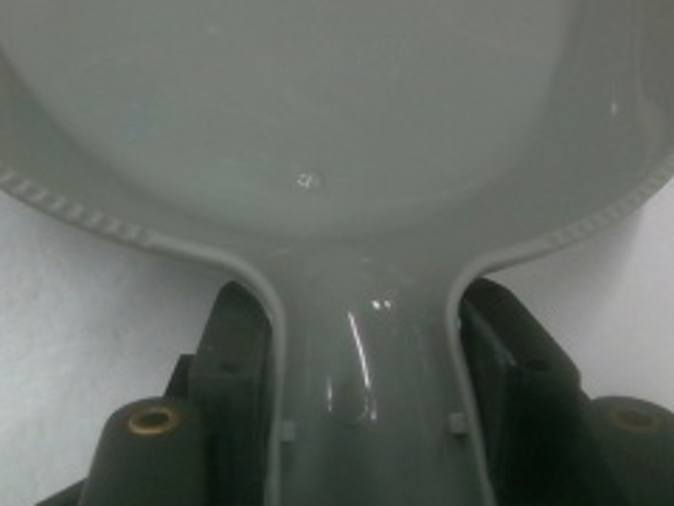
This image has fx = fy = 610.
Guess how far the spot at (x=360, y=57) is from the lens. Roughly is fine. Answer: 135 millimetres
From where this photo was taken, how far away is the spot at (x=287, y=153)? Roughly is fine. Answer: 120 millimetres
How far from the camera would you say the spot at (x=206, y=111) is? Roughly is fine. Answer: 119 millimetres
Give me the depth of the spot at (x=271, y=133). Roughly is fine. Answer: 121 millimetres
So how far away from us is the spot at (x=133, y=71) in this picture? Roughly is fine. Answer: 118 millimetres
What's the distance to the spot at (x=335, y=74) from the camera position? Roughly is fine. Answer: 132 millimetres
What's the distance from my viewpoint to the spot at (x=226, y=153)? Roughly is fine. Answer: 116 millimetres
